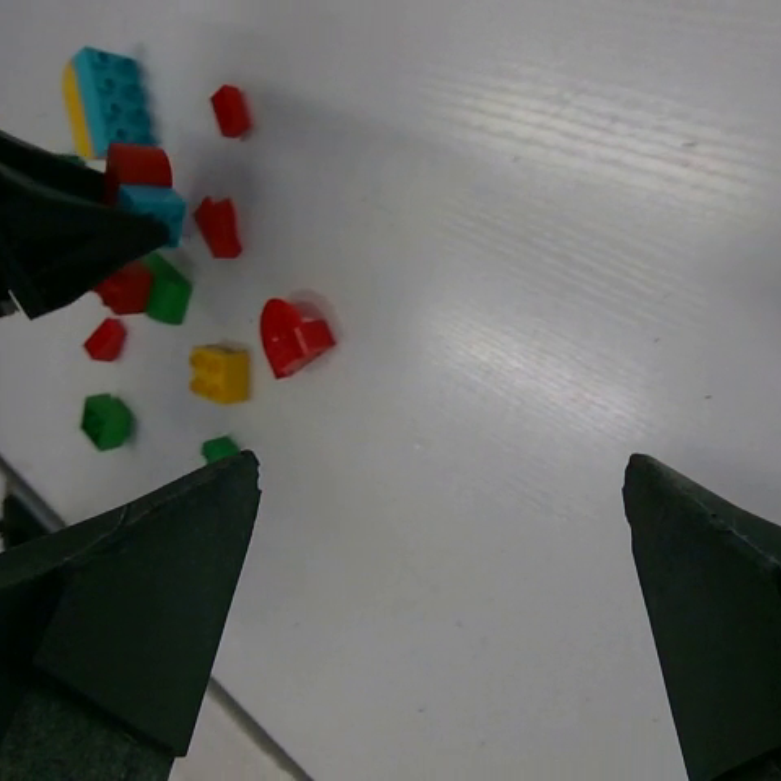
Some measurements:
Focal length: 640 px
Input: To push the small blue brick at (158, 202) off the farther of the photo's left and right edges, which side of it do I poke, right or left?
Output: Left
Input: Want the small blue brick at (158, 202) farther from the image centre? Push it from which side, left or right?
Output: Right
